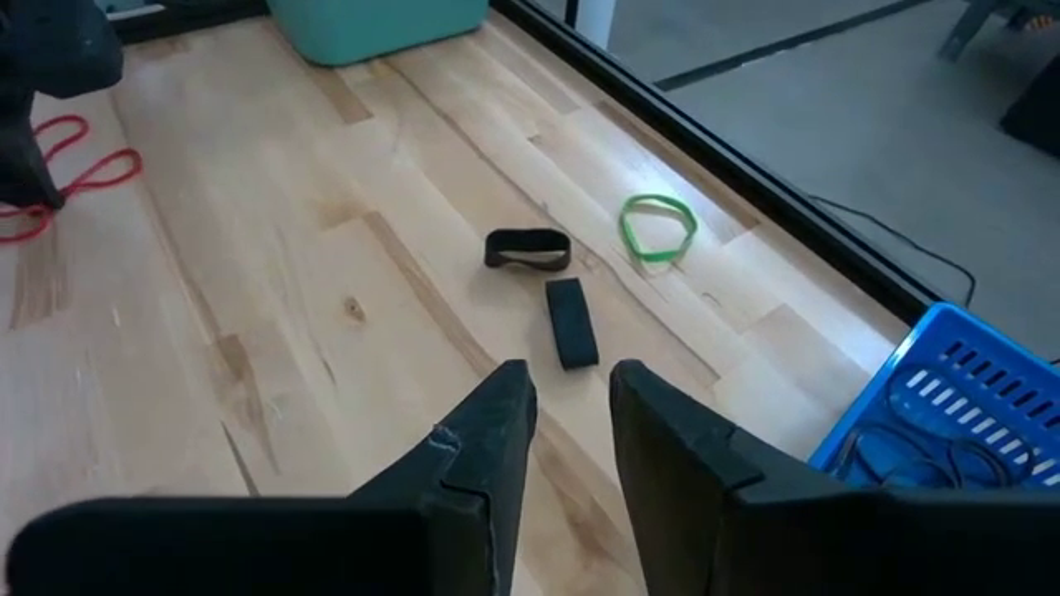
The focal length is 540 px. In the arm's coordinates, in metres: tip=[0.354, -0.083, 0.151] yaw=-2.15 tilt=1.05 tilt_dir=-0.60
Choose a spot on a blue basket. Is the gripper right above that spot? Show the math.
Blue basket: at (973, 388)
Where the gripper would land: (540, 571)
Error right in the image ≈ 0.221 m
Error up in the image ≈ 0.080 m
Image right, in the arm's axes = (cos(yaw), sin(yaw)) = (cos(-2.15), sin(-2.15)) = (-0.547, -0.837)
Image up, in the arm's axes = (-sin(yaw), cos(yaw)) = (0.837, -0.547)
Move = error right × image right + error up × image up = 0.221 × (-0.547, -0.837) + 0.080 × (0.837, -0.547) = (-0.054, -0.229) m
Goal = tip + move = (0.354, -0.083) + (-0.054, -0.229) = (0.300, -0.312) m
Length of the move = √((-0.054)² + (-0.229)²) = 0.235 m
Lined up (within 0.02 m)? 0.235 ≥ 0.02, so no
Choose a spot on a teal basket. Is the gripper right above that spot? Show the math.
Teal basket: at (340, 32)
Where the gripper would land: (540, 571)
Error right in the image ≈ -0.160 m
Error up in the image ≈ 0.387 m
Image right, in the arm's axes = (cos(yaw), sin(yaw)) = (cos(-2.15), sin(-2.15)) = (-0.547, -0.837)
Image up, in the arm's axes = (-sin(yaw), cos(yaw)) = (0.837, -0.547)
Move = error right × image right + error up × image up = -0.160 × (-0.547, -0.837) + 0.387 × (0.837, -0.547) = (0.411, -0.078) m
Goal = tip + move = (0.354, -0.083) + (0.411, -0.078) = (0.765, -0.161) m
Length of the move = √(0.411² + (-0.078)²) = 0.418 m
Lined up (within 0.02 m)? 0.418 ≥ 0.02, so no
